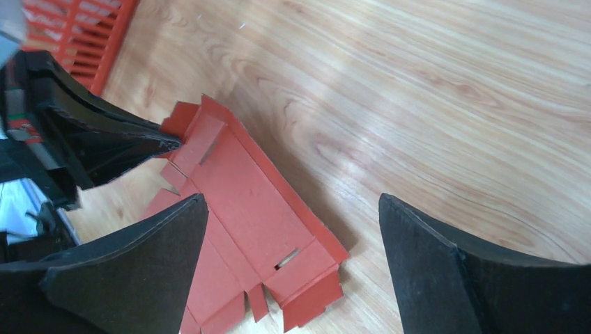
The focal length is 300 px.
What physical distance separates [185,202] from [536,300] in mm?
117

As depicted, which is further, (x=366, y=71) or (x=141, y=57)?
(x=141, y=57)

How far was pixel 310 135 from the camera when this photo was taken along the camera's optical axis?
24.6 cm

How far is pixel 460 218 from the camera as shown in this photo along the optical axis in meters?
0.190

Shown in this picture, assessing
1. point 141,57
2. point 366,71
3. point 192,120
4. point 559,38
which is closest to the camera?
point 559,38

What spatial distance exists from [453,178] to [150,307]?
181mm

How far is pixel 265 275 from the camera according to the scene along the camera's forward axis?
0.868 ft

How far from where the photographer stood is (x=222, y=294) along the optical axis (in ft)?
0.964

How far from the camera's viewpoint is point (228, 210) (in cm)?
28.0

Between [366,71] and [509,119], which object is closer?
[509,119]

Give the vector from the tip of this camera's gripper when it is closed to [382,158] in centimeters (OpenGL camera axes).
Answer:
(7.1, 2.3, -6.6)

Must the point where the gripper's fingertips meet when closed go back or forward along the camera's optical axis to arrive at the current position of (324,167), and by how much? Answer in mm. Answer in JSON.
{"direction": "forward", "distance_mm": 91}

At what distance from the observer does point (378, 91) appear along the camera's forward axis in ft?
0.707

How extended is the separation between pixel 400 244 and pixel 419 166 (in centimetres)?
10.1

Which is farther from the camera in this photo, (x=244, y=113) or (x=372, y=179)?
(x=244, y=113)

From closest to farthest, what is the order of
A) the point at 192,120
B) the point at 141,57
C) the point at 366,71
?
the point at 366,71 → the point at 192,120 → the point at 141,57

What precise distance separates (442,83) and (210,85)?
0.217 metres

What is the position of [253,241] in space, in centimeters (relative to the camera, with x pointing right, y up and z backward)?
(-3.5, -6.8, -26.9)

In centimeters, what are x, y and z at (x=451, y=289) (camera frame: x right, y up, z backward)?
(4.2, -3.3, -7.9)

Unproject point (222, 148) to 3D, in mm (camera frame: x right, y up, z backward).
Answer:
(-64, 15, -274)

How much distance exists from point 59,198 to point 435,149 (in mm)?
268

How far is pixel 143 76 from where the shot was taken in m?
0.370

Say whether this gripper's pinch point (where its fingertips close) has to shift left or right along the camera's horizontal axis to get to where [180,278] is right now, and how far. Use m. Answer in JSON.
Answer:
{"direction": "left", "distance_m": 0.037}

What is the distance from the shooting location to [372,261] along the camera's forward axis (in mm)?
221

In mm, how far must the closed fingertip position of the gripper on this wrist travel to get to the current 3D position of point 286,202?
100

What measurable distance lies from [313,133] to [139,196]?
263 millimetres

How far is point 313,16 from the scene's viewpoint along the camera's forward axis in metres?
0.241
